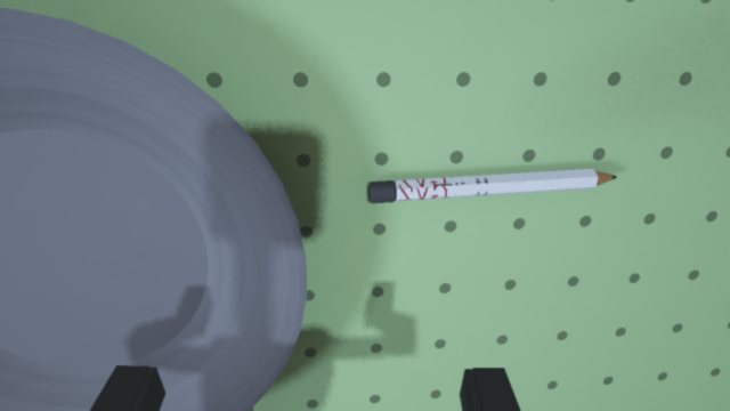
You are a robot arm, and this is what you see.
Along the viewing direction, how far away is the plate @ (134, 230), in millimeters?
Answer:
189 mm
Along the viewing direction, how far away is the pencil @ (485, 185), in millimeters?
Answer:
195 mm
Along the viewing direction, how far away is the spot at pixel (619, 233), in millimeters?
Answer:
222 mm
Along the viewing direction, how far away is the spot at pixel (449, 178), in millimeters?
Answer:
196 mm
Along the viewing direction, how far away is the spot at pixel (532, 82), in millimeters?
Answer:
190 mm
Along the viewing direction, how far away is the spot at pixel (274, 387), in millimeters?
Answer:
231 mm
